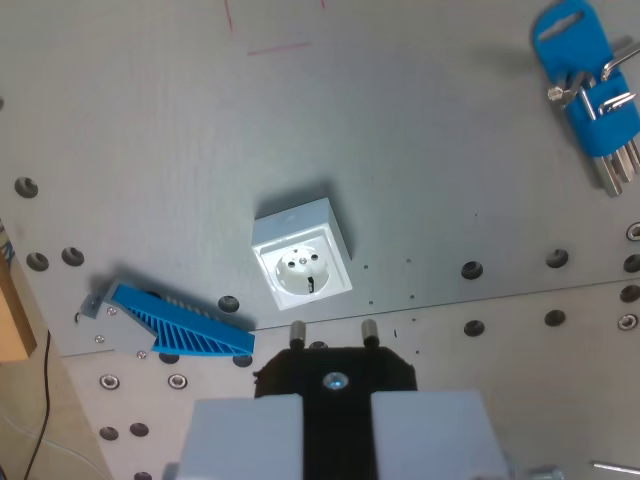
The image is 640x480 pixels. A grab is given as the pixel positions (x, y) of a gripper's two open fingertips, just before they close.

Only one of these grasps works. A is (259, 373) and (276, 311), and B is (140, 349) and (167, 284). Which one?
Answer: B

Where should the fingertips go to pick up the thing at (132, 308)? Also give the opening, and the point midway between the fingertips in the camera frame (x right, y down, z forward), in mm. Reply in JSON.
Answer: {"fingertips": [[163, 357], [176, 283]], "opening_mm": 79, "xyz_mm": [-129, 64, 520]}

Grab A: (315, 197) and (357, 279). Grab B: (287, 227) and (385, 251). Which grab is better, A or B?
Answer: A

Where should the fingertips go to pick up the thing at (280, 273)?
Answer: [[255, 264], [353, 235]]

